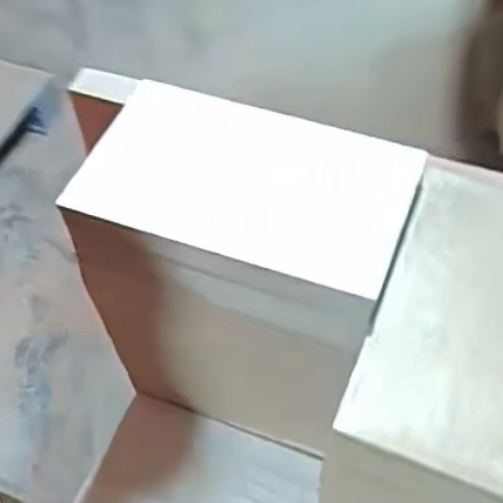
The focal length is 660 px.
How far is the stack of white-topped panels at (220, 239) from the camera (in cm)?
40.7
